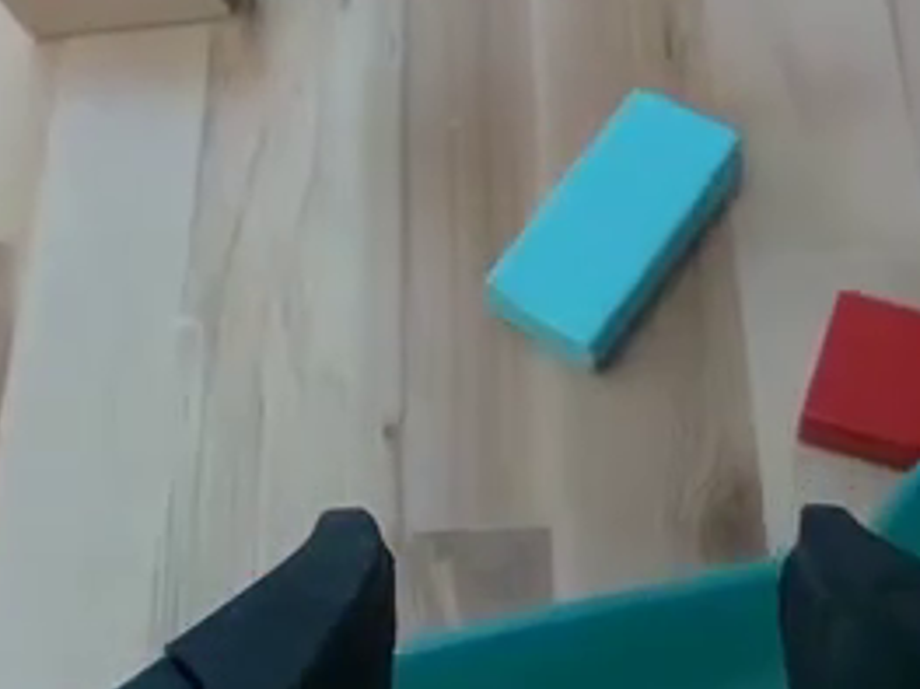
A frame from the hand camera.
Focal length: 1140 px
Question: For a two-finger grasp, how wide is the blue block at (645, 190)? Answer in meters. Just the number.
Answer: 0.031

Question: How long is it, the blue block at (645, 190)? Answer in meters. Just the number.
Answer: 0.062

Question: Can you tell how far the blue block at (645, 190) is from the camera? Answer in meters. Just the number.
Answer: 0.247

